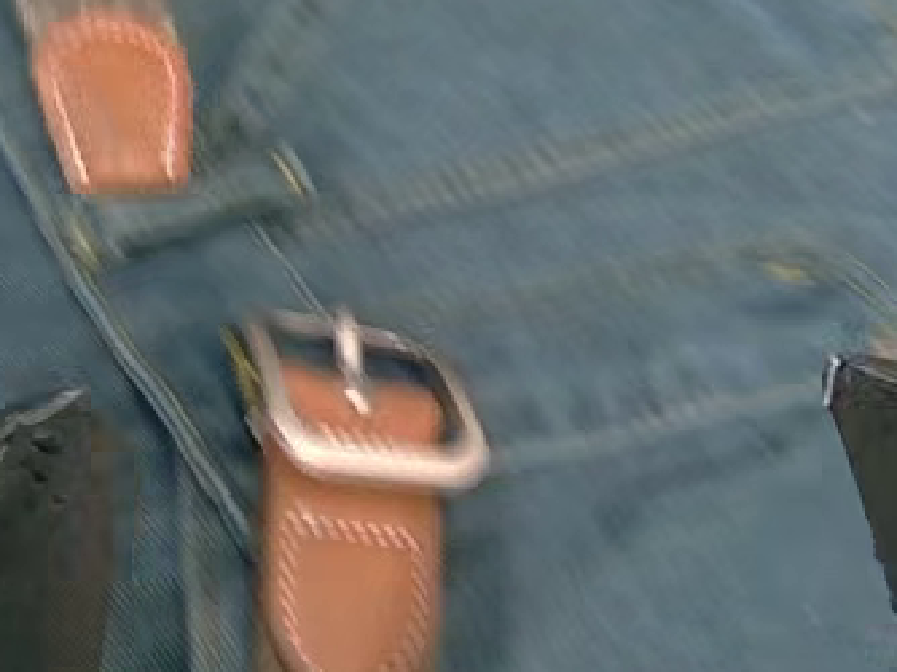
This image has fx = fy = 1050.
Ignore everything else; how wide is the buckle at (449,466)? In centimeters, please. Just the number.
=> 4.1
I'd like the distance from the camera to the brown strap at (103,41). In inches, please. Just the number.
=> 8.8
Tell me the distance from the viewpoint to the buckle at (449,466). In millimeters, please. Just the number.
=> 187
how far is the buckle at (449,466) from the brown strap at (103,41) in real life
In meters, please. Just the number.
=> 0.118
